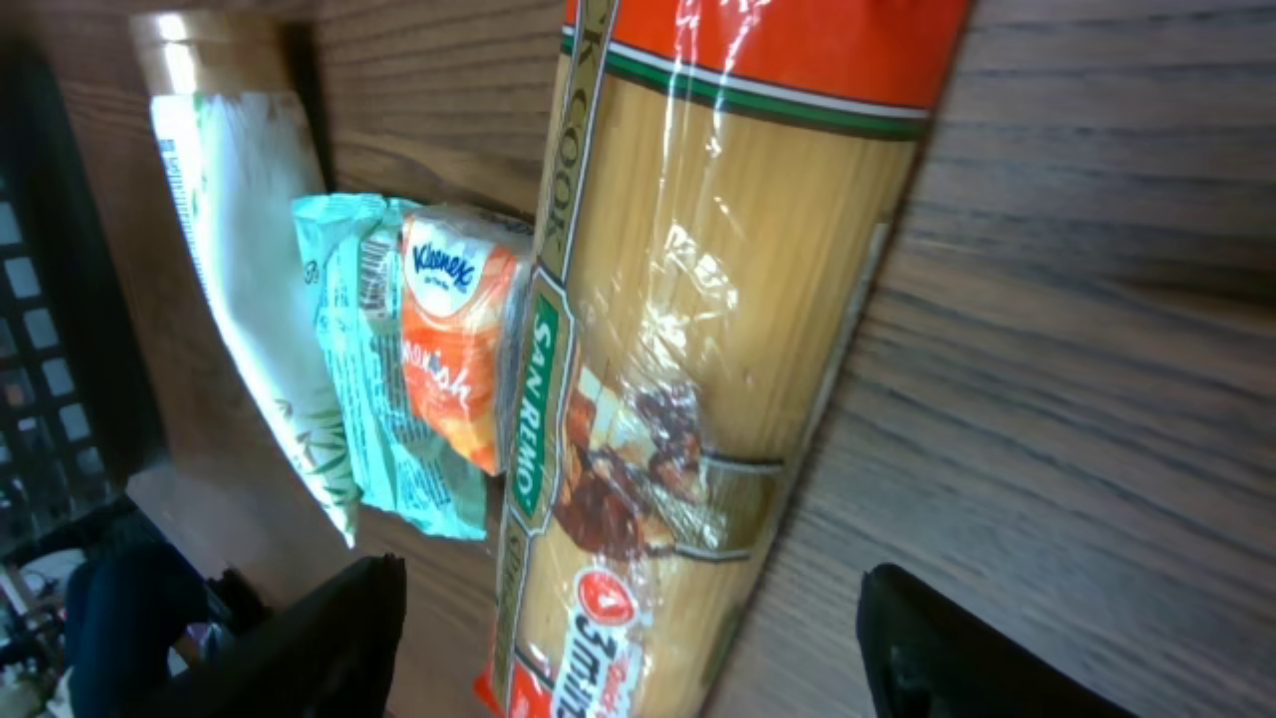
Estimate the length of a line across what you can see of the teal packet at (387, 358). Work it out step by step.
Real span ≈ 13.0 cm
Edges: (348, 193), (429, 532)
Apparent span = √((429 - 348)² + (532 - 193)²) = 349 px
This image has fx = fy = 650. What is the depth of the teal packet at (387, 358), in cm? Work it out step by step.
Distance = focal length × real span / apparent span = 650 × 13.0 / 349 = 24.2 cm
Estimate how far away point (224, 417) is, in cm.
42.7
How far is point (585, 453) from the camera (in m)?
0.16
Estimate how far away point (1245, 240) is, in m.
0.10
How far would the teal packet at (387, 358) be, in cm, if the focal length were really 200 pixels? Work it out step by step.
Distance = focal length × real span / apparent span = 200 × 13.0 / 349 = 7.4 cm
